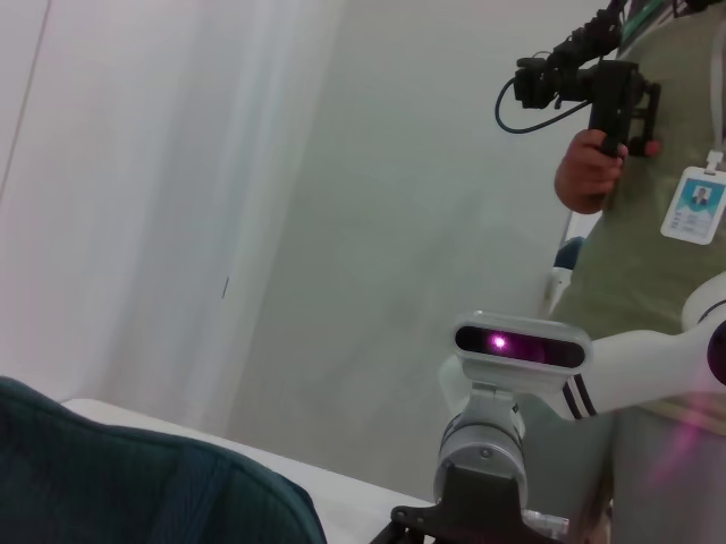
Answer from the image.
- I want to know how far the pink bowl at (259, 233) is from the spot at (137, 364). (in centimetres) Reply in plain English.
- I can't find the pink bowl in this picture.
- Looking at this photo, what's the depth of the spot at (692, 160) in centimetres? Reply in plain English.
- Close to 85.6 cm.
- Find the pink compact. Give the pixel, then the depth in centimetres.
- This photo doesn't show any pink compact.
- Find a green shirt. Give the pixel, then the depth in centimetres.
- (647, 204), 89.4 cm
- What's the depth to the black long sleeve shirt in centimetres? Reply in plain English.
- The camera can't see the black long sleeve shirt from here.
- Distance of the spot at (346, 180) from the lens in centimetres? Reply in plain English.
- That's 165.3 cm.
